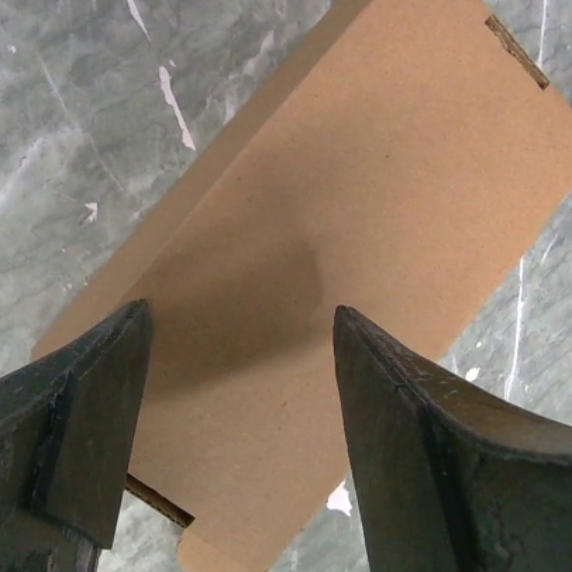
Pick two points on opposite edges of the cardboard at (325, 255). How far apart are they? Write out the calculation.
Real span ≈ 17.7 cm
Edge pixels: (133, 477), (513, 40)
Span in the image = sqrt((513 - 133)^2 + (477 - 40)^2) = 579 px
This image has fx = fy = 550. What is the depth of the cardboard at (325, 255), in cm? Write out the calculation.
Depth = focal length * real span / span in the image = 550 * 17.7 / 579 = 16.8 cm
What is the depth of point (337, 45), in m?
0.16
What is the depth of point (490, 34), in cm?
17.0
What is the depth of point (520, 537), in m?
0.05
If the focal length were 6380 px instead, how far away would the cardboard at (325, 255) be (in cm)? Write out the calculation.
Depth = focal length * real span / span in the image = 6380 * 17.7 / 579 = 195.0 cm
